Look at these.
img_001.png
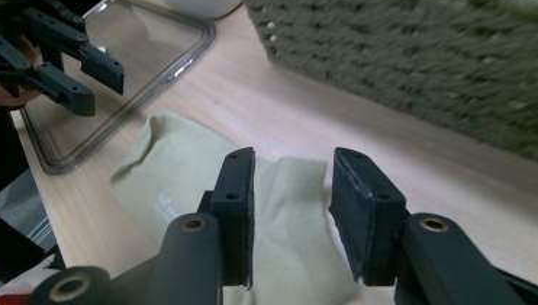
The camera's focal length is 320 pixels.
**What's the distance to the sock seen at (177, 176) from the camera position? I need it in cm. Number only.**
21.2

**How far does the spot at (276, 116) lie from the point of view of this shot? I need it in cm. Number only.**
21.0

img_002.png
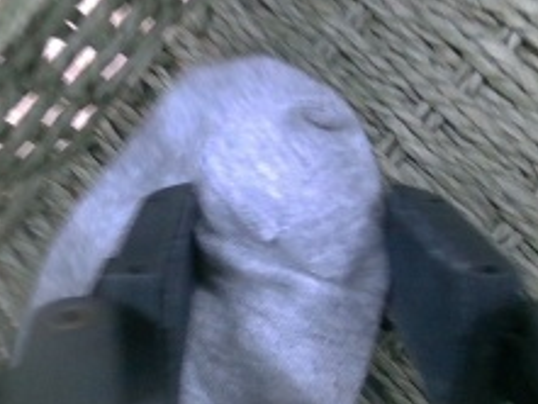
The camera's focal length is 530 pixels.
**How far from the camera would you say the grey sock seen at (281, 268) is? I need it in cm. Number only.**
9.2

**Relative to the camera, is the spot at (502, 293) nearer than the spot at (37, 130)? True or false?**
True.

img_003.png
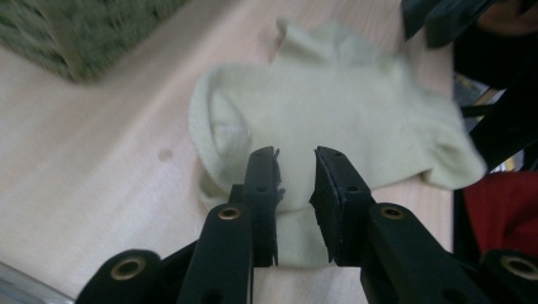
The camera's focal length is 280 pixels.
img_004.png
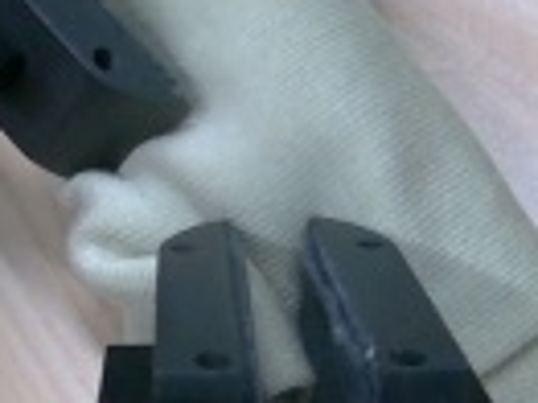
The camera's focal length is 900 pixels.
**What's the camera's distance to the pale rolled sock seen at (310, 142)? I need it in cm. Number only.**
9.5

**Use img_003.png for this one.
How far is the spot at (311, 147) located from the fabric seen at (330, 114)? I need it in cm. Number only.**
3.0

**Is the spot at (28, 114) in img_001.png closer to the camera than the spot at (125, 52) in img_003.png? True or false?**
False.

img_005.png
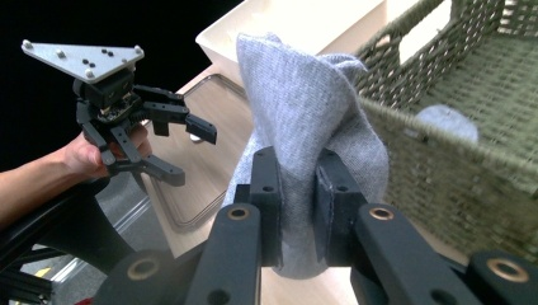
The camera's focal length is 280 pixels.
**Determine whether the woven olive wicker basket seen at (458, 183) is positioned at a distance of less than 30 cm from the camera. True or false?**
True.

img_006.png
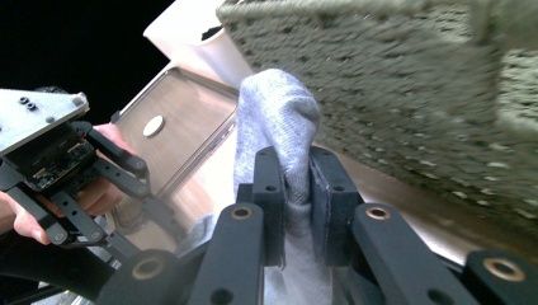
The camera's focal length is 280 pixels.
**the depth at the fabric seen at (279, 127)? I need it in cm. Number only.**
10.3

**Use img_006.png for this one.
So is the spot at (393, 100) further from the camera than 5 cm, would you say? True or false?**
True.

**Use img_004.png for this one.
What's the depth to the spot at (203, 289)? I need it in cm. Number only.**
8.1

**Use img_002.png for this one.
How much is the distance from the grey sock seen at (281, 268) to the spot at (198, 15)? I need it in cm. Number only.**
6.4

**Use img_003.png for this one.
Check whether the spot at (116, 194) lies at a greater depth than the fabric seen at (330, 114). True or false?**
False.

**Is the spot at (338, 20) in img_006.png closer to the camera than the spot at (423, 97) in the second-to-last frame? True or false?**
True.

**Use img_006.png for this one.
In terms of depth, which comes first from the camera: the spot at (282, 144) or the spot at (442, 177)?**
spot at (282, 144)

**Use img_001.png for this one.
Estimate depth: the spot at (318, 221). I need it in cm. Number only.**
15.8

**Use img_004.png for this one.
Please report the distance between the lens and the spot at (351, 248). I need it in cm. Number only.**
8.8

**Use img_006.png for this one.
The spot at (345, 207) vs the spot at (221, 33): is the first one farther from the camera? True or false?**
False.

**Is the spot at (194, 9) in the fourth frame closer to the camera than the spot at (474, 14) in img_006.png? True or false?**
False.

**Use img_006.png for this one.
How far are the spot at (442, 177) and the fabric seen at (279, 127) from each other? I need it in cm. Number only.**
9.0

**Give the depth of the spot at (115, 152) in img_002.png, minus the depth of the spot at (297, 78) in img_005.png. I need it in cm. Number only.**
3.6

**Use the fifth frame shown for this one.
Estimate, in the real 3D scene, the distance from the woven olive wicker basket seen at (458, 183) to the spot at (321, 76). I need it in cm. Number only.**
12.3

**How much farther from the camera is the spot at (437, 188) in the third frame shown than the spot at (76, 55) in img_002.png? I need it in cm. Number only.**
6.4

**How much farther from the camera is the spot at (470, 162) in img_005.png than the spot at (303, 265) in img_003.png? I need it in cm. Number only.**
2.8

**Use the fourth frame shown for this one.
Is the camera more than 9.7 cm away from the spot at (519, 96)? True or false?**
True.

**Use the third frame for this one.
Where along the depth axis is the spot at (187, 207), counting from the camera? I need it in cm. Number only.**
11.7

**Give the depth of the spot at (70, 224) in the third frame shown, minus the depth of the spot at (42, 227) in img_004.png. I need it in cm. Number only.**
-4.6

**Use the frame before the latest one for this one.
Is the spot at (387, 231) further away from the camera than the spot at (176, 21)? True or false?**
False.

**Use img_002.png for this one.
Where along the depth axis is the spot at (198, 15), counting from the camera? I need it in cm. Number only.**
12.1

